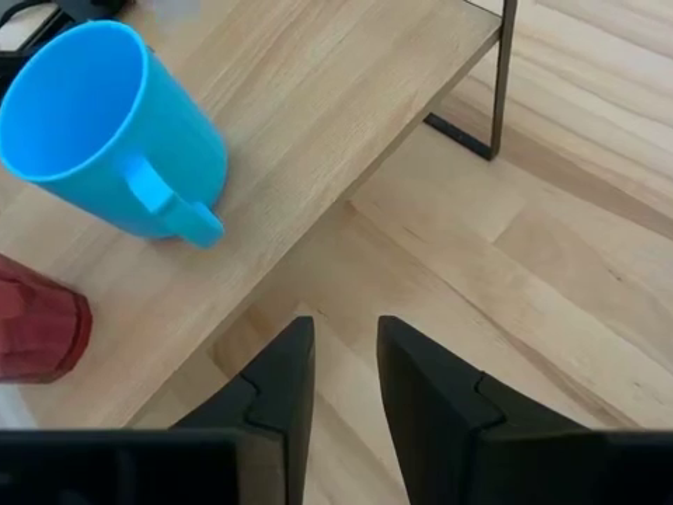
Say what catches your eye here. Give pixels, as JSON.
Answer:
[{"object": "mug", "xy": [110, 128]}]

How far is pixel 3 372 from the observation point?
225 millimetres

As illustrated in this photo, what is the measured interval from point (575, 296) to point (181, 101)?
0.294 meters

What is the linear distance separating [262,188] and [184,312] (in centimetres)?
8.5

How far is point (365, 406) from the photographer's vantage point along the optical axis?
344mm

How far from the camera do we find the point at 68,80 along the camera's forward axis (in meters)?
0.226

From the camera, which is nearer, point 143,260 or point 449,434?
point 449,434

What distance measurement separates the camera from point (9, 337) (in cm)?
22.0

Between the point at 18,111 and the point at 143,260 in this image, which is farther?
the point at 143,260

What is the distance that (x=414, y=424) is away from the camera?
0.083 meters

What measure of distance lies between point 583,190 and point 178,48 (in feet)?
1.065

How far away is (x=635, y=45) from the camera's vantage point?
392 millimetres

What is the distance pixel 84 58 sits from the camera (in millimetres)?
222

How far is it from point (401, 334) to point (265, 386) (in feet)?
0.120

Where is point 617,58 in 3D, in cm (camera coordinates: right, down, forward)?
(23.5, -16.3, 39.2)

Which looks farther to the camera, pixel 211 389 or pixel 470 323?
pixel 211 389

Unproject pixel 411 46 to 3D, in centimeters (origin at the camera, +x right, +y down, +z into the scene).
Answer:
(4.4, -12.1, 27.0)

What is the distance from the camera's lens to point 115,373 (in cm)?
25.6
